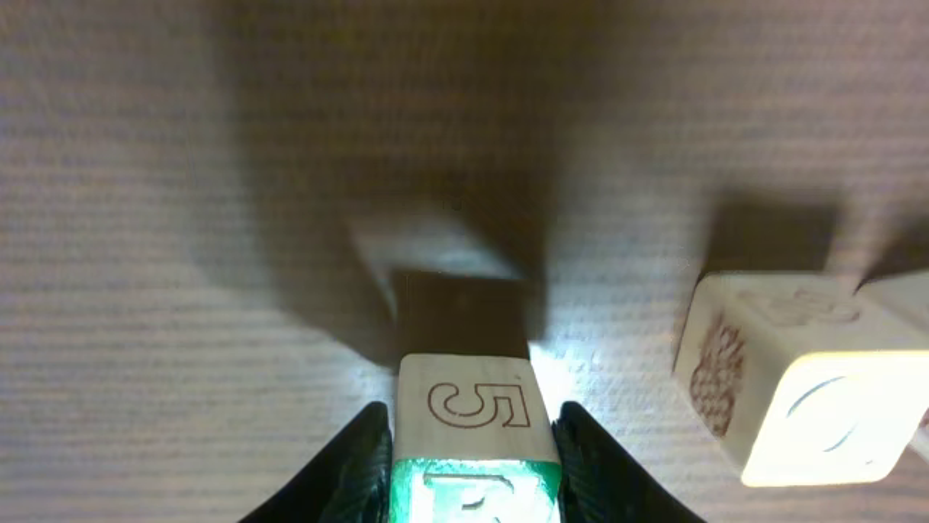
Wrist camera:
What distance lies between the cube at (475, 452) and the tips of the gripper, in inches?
0.6 inches.
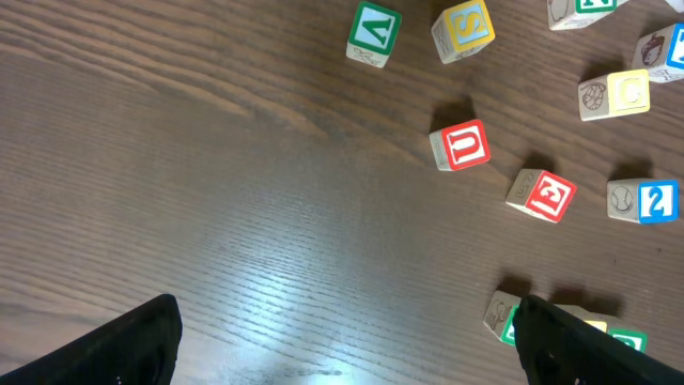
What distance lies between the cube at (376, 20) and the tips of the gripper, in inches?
8.0 inches.
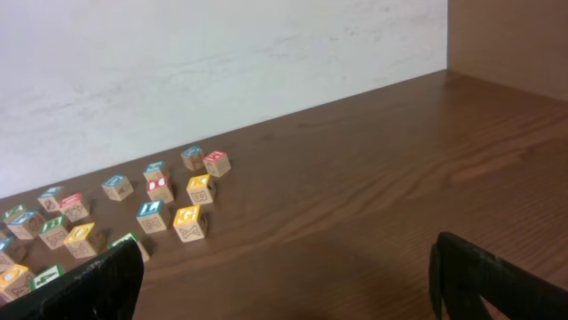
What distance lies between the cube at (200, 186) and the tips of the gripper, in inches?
12.9 inches.
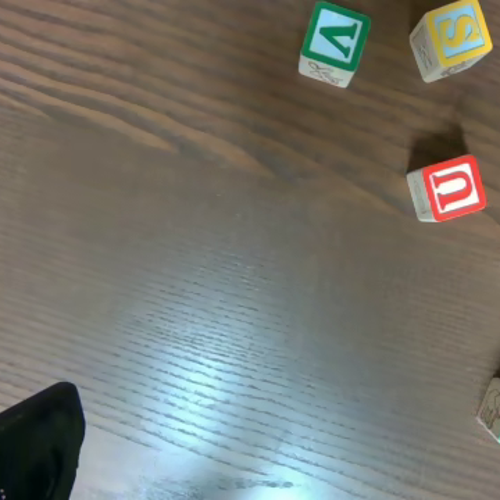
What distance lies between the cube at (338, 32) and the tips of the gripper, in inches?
7.9 inches.
